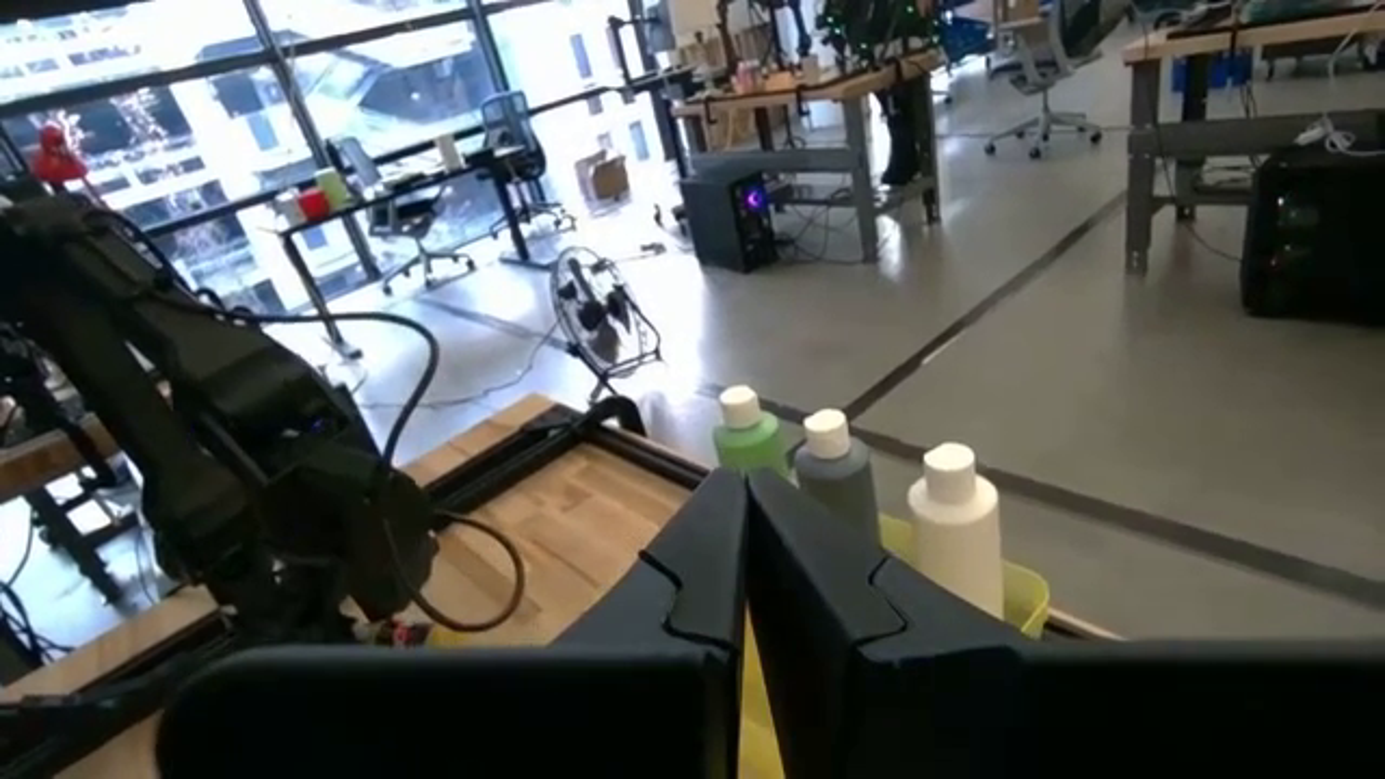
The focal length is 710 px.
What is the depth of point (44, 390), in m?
1.338
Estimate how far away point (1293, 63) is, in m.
3.775
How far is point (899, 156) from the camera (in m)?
3.645
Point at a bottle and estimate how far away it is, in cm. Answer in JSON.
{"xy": [955, 507], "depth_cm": 38.9}
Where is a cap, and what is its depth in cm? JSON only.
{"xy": [948, 461], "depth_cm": 38.9}
